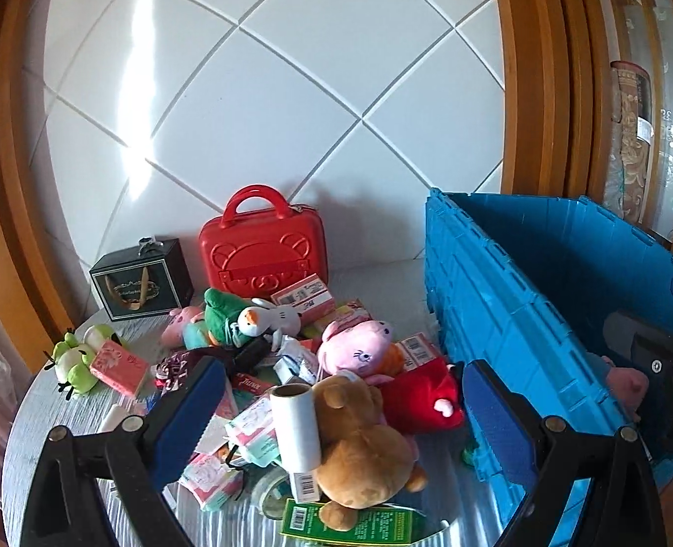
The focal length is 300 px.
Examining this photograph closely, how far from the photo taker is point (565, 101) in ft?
2.029

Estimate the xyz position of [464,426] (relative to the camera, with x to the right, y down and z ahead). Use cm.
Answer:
(20.6, 24.7, 41.2)

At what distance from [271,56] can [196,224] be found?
50.0cm

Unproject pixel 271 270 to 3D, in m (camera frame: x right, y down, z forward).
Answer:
(-0.153, -0.008, 0.701)

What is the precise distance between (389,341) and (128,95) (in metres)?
0.869

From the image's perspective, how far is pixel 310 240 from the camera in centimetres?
69.4

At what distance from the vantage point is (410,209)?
0.887 meters

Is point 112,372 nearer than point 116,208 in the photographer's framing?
Yes

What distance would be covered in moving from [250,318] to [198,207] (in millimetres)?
448

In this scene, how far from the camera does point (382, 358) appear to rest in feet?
1.371

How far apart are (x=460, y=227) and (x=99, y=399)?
0.800 m

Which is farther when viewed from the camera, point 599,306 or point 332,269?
point 332,269

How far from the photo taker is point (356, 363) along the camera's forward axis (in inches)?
16.00

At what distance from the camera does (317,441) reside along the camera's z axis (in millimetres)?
309

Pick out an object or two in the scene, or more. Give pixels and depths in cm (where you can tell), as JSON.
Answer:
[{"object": "paper roll", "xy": [296, 427], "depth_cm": 30.2}, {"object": "table", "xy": [72, 410]}, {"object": "blue crate", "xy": [515, 316]}]

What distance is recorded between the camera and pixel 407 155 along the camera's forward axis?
802mm

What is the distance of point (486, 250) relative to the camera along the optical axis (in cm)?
32.5

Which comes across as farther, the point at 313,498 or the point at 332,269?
the point at 332,269
